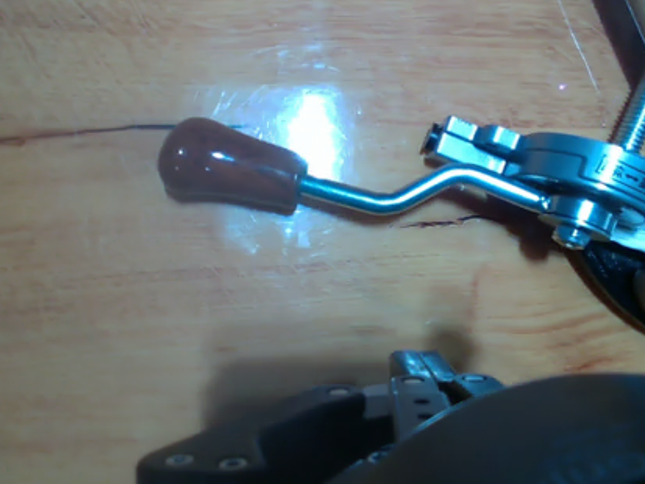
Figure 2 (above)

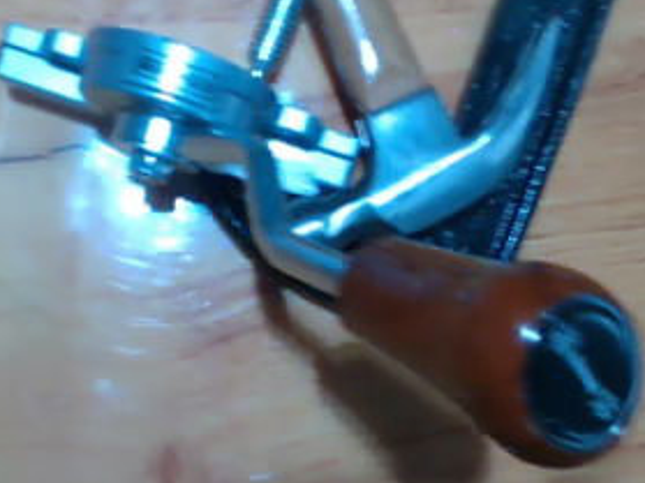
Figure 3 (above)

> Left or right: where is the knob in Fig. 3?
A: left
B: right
B
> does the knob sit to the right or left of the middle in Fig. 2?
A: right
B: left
B
